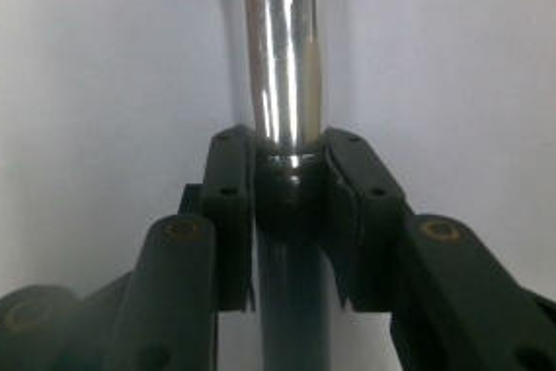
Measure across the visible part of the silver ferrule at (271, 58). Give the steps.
Real size ≈ 1.6 cm
Edges: (237, 58), (318, 58)
Apparent size = 318 - 237 = 81 px
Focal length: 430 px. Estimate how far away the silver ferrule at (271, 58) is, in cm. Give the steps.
Depth = focal length * real size / apparent size = 430 * 1.6 / 81 = 8.5 cm
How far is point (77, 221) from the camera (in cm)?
11.1
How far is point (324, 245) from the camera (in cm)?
8.5
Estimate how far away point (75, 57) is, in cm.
10.6
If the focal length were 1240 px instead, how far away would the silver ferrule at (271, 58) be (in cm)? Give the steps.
Depth = focal length * real size / apparent size = 1240 * 1.6 / 81 = 24.5 cm
